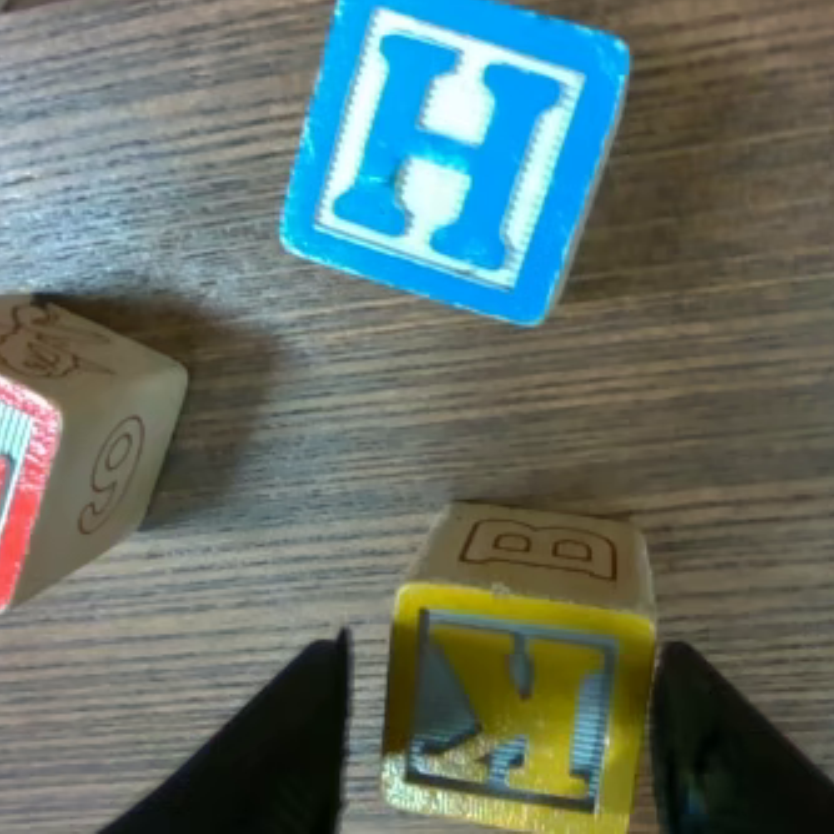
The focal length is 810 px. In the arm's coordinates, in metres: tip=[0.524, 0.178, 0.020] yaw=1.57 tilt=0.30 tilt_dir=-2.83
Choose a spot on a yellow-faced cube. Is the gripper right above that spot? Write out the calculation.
Yellow-faced cube: pixel (523, 613)
Where the gripper would land: (500, 679)
Gap right in the image ≈ 0.003 m
Gap up in the image ≈ 0.009 m
Image right, in the arm's axes = (cos(yaw), sin(yaw)) = (cos(1.57), sin(1.57)) = (0.001, 1.000)
Image up, in the arm's axes = (-sin(yaw), cos(yaw)) = (-1.000, 0.001)
Move = gap right × image right + gap up × image up = 0.003 × (0.001, 1.000) + 0.009 × (-1.000, 0.001) = (-0.009, 0.003) m
New position = tip + move = (0.524, 0.178) + (-0.009, 0.003) = (0.515, 0.181) m
Length of the move = √((-0.009)² + 0.003²) = 0.009 m
Lined up (within 0.02 m)? 0.009 < 0.02, so yes
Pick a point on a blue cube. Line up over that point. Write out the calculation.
Blue cube: pixel (468, 101)
Where the gripper would land: (500, 679)
Gap right in the image ≈ -0.004 m
Gap up in the image ≈ 0.065 m
Image right, in the arm's axes = (cos(yaw), sin(yaw)) = (cos(1.57), sin(1.57)) = (0.001, 1.000)
Image up, in the arm's axes = (-sin(yaw), cos(yaw)) = (-1.000, 0.001)
Move = gap right × image right + gap up × image up = -0.004 × (0.001, 1.000) + 0.065 × (-1.000, 0.001) = (-0.065, -0.004) m
New position = tip + move = (0.524, 0.178) + (-0.065, -0.004) = (0.459, 0.174) m
Length of the move = √((-0.065)² + (-0.004)²) = 0.065 m
Lined up before the move (within 0.02 m)? 0.065 ≥ 0.02, so no
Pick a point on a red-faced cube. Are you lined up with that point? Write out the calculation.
Red-faced cube: pixel (1, 408)
Where the gripper would land: (500, 679)
Gap right in the image ≈ -0.060 m
Gap up in the image ≈ 0.031 m
Image right, in the arm's axes = (cos(yaw), sin(yaw)) = (cos(1.57), sin(1.57)) = (0.001, 1.000)
Image up, in the arm's axes = (-sin(yaw), cos(yaw)) = (-1.000, 0.001)
Move = gap right × image right + gap up × image up = -0.060 × (0.001, 1.000) + 0.031 × (-1.000, 0.001) = (-0.031, -0.060) m
New position = tip + move = (0.524, 0.178) + (-0.031, -0.060) = (0.493, 0.118) m
Length of the move = √((-0.031)² + (-0.060)²) = 0.068 m
Lined up (within 0.02 m)? 0.068 ≥ 0.02, so no
